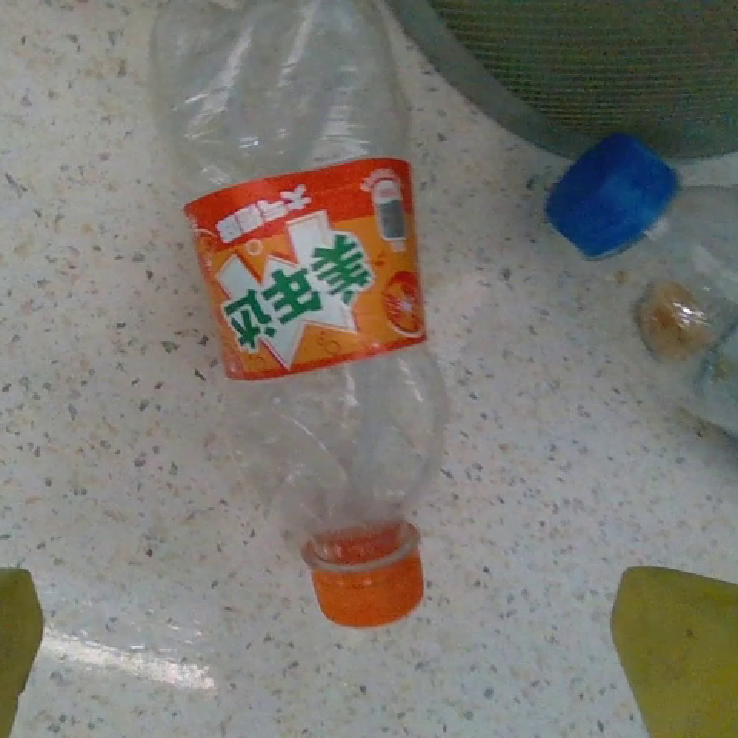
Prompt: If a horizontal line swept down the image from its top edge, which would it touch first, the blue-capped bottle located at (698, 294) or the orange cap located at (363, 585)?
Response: The blue-capped bottle.

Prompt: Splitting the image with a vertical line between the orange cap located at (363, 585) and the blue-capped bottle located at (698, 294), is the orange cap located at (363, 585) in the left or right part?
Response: Left.

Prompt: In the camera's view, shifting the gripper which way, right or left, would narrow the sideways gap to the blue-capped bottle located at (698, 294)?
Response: Right.

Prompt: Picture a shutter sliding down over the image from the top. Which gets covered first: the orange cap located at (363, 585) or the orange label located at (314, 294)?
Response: The orange label.

